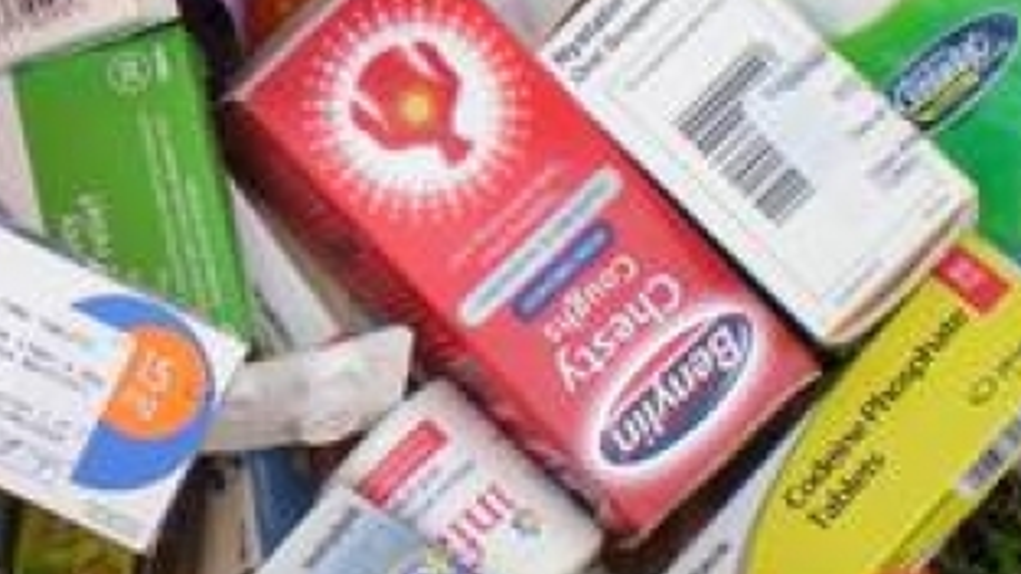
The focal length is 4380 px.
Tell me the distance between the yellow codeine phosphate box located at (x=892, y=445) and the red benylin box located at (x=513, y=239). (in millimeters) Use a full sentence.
The yellow codeine phosphate box located at (x=892, y=445) and the red benylin box located at (x=513, y=239) sit about 91mm from each other.
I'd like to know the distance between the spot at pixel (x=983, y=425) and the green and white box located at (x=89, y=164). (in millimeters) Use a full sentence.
The actual distance between the spot at pixel (x=983, y=425) and the green and white box located at (x=89, y=164) is close to 192mm.
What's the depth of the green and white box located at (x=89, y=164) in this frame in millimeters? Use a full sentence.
The green and white box located at (x=89, y=164) is at a depth of 890mm.
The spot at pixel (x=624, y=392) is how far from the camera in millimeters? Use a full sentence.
The distance between the lens and the spot at pixel (x=624, y=392) is 889mm.
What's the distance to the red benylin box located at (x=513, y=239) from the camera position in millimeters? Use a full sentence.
From the viewpoint of this photo, the red benylin box located at (x=513, y=239) is 888mm away.
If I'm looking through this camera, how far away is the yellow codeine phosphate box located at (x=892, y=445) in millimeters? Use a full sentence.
Seen from the camera, the yellow codeine phosphate box located at (x=892, y=445) lies at a depth of 903mm.
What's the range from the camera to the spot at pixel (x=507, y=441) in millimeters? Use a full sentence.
The range from the camera to the spot at pixel (x=507, y=441) is 900mm.
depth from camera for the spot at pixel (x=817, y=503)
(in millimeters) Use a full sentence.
The picture puts the spot at pixel (x=817, y=503) at a depth of 903mm.
